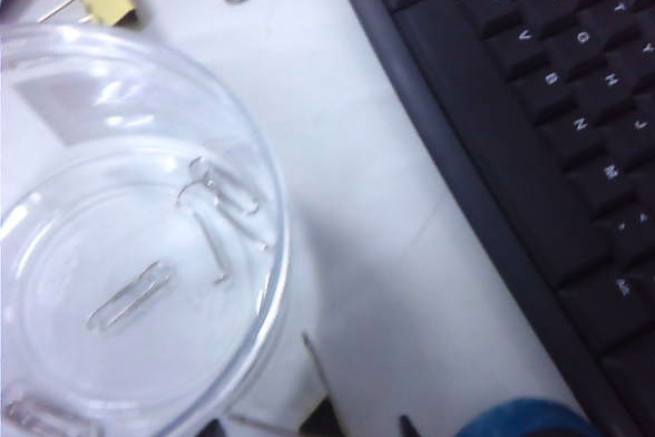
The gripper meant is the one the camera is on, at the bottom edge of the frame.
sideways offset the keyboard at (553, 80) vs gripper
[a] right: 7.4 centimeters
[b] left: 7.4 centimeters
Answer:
[a] right: 7.4 centimeters
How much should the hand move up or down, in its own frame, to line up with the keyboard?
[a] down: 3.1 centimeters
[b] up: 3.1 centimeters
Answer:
[b] up: 3.1 centimeters
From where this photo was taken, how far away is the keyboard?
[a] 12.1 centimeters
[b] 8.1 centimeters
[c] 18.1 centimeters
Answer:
[c] 18.1 centimeters
